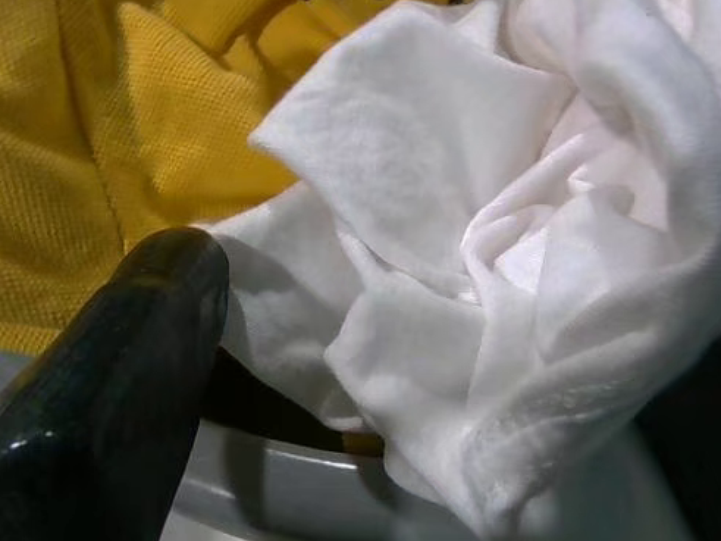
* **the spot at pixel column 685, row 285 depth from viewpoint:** 6.0 centimeters
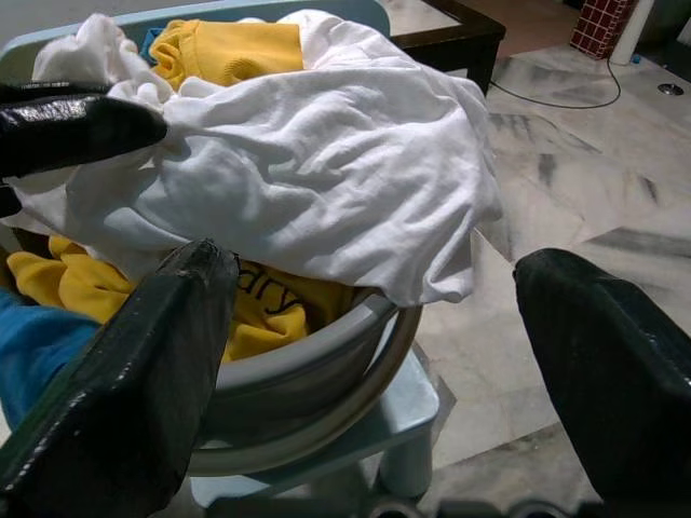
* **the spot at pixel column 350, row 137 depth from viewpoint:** 23.9 centimeters
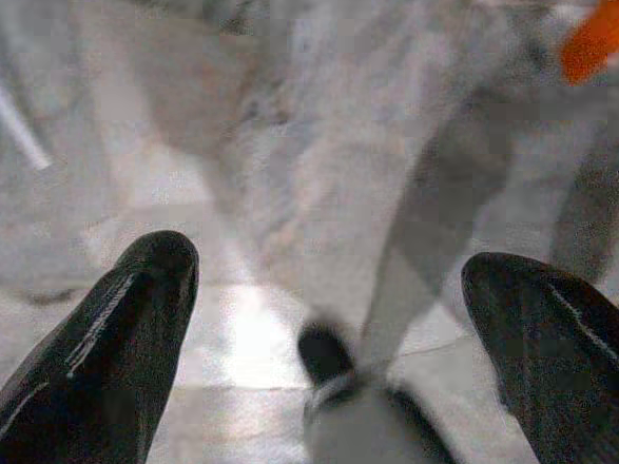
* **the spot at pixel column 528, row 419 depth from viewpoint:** 7.6 centimeters
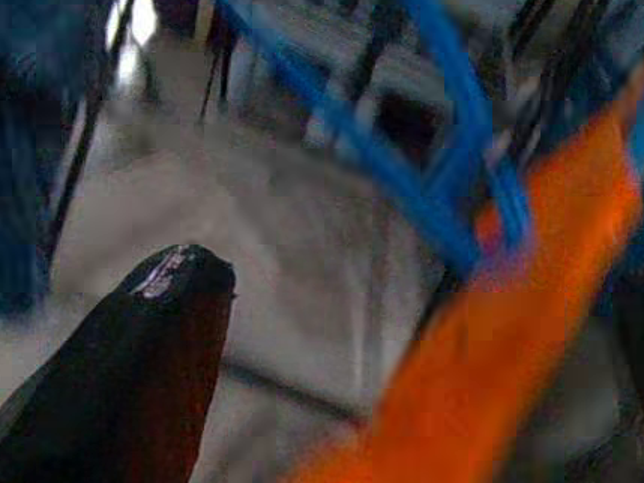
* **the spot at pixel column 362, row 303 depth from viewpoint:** 116.8 centimeters
